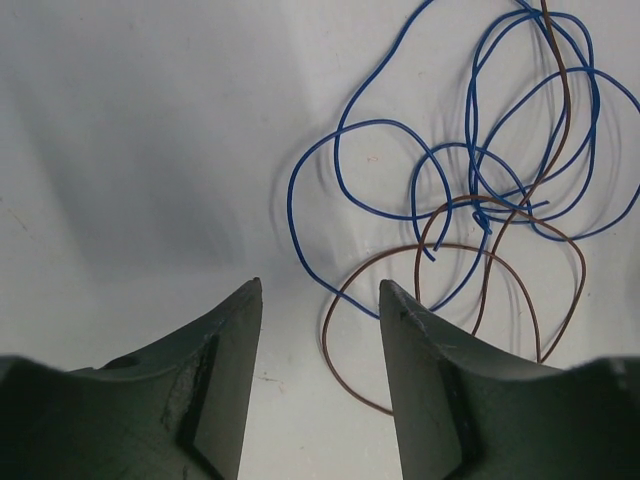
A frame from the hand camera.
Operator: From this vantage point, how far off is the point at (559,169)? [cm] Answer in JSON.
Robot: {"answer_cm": 20.4}
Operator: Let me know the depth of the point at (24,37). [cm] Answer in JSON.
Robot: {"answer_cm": 12.4}
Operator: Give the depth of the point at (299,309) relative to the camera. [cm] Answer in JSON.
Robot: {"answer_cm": 17.3}
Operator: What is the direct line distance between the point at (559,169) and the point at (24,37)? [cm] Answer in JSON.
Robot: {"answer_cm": 23.5}
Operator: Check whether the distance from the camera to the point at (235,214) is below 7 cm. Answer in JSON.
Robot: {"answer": false}
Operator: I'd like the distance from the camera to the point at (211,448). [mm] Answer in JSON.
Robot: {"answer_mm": 82}
